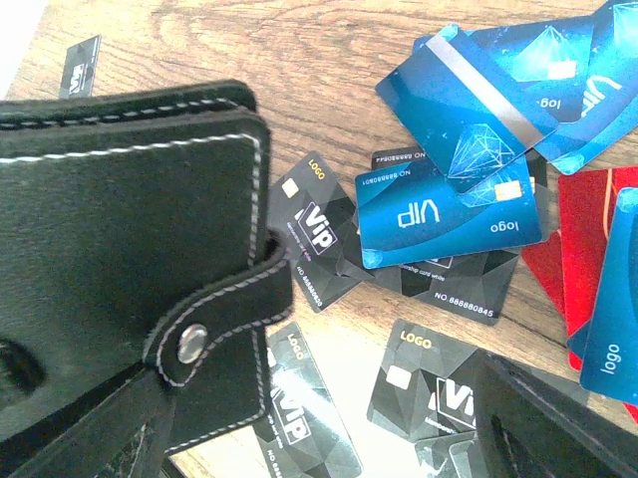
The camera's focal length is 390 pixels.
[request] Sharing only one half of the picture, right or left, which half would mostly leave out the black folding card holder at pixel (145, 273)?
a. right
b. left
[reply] a.
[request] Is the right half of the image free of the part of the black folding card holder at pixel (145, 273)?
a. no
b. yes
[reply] b.
